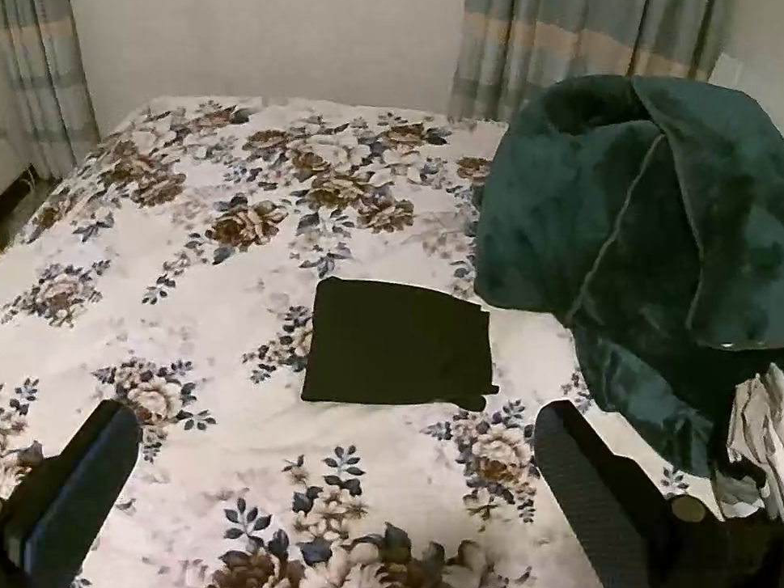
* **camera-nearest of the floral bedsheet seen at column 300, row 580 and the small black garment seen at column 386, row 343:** the floral bedsheet
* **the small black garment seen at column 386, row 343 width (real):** 31.5 cm
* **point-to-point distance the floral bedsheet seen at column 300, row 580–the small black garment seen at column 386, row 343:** 42.7 cm
